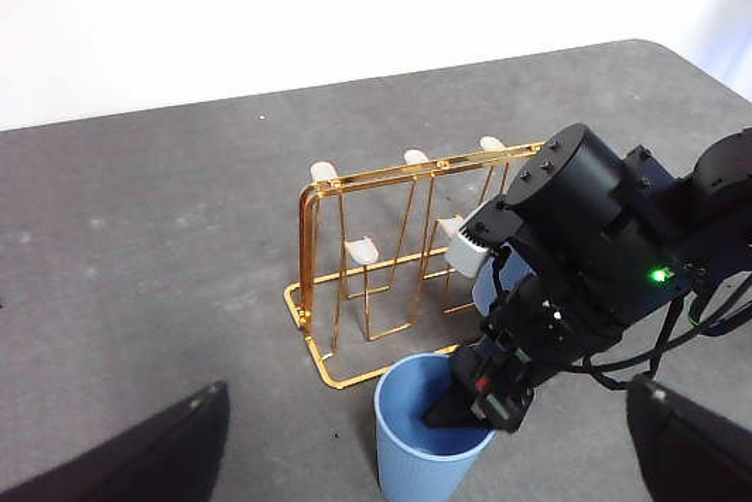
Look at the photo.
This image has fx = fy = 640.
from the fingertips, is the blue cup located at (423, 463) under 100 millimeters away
no
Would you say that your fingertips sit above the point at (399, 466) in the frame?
yes
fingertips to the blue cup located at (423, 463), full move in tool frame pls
4 millimeters to the left, 185 millimeters down, 222 millimeters forward
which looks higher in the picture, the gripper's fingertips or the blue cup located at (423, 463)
the gripper's fingertips
